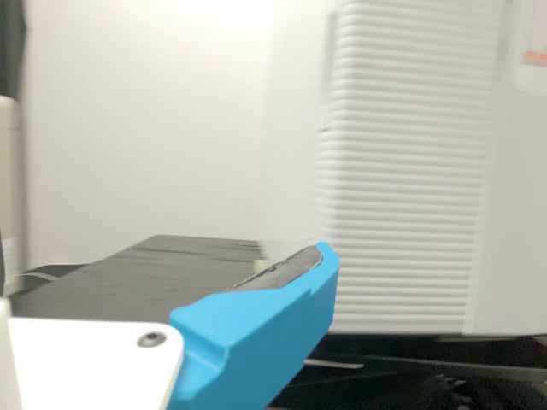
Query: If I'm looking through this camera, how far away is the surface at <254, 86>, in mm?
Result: Around 1156 mm
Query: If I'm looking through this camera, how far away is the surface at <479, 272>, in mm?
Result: Around 297 mm
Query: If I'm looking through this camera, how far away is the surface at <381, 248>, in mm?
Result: Around 293 mm
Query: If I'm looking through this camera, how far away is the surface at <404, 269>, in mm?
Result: Around 297 mm
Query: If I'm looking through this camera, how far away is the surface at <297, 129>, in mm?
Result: Around 383 mm
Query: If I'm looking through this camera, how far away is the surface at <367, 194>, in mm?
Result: Around 286 mm
